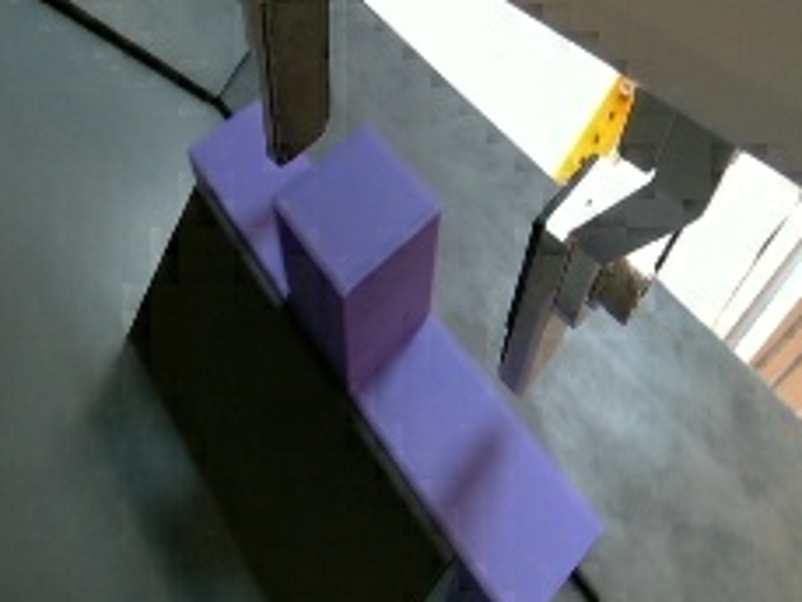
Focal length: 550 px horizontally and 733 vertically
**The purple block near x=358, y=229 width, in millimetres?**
I'd say 44 millimetres.

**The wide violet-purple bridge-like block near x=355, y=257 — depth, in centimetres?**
Its depth is about 12.7 centimetres.

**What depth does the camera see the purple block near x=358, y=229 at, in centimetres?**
About 13.0 centimetres from the camera.

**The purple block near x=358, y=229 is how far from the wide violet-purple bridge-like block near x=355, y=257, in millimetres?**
approx 6 millimetres

